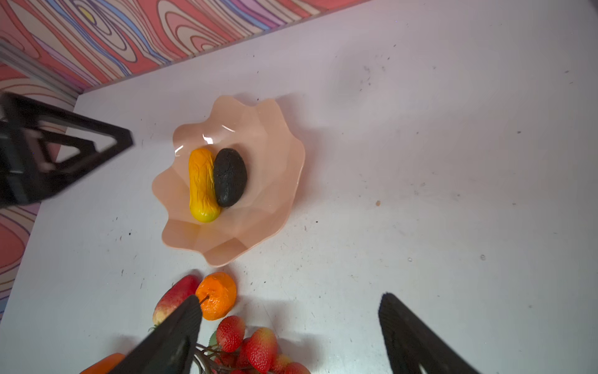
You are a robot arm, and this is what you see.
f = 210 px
(1) Considering only the vertical axis of the image, is the peach-pink fruit bowl at column 248, row 129 down or up from the small orange at column 216, row 286?
Solution: up
(2) Which direction in the image, down or up, should the yellow elongated fruit at column 204, row 207 be moved toward the peach-pink fruit bowl at column 248, row 129?
Solution: up
(3) which direction does the yellow elongated fruit at column 204, row 207 have to move sideways to be centered in the pic?
Solution: right
